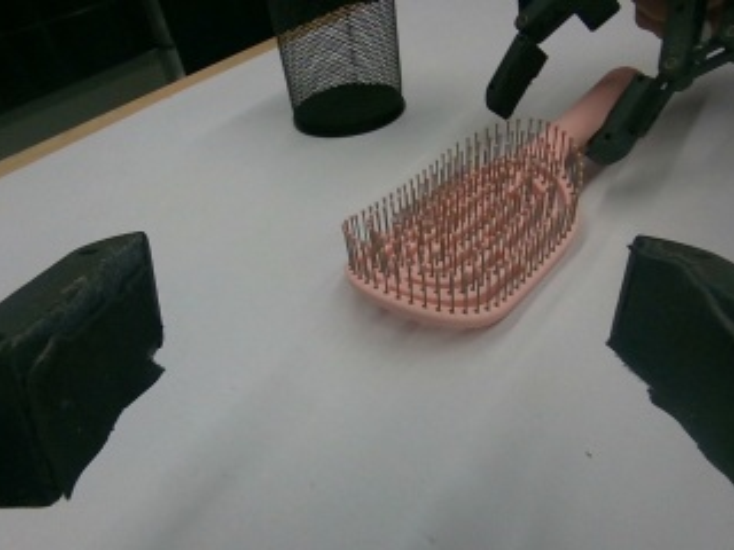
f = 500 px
Operator: what's the gap in depth from the surface at x=677, y=489 to the brush located at x=469, y=230
No need to be exact.
Robot: around 76mm
Operator: I'd like the distance from the camera to the surface at x=56, y=56. No need to be exact.
Robot: around 1496mm
Operator: Need to know the nearer one: the surface at x=69, y=28 or the surface at x=157, y=486.
Robot: the surface at x=157, y=486
Operator: What's the camera depth reading for the surface at x=531, y=317? No need to be exact.
Robot: around 197mm
Operator: Depth estimate for the surface at x=602, y=354, please. No need to be exact.
Robot: around 179mm
Operator: For the log: distance between the brush located at x=469, y=230 and the surface at x=531, y=317? No need to be exact.
Robot: around 46mm
Operator: the depth at the surface at x=492, y=182? No need to be exact.
Robot: around 241mm
Operator: Not the pixel distance, the real one: how far is the surface at x=157, y=486 from the surface at x=602, y=354? No need to be exact.
Robot: around 159mm
